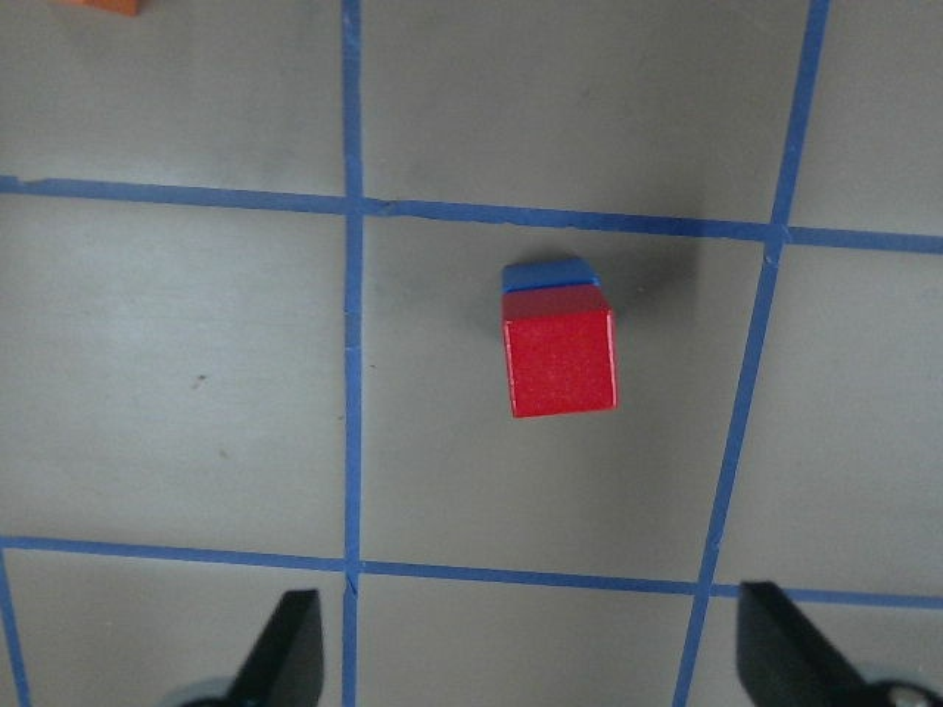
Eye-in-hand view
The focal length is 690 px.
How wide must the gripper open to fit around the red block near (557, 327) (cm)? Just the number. 4.8
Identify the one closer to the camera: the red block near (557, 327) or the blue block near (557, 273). red block
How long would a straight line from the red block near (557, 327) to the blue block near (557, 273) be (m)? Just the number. 0.071
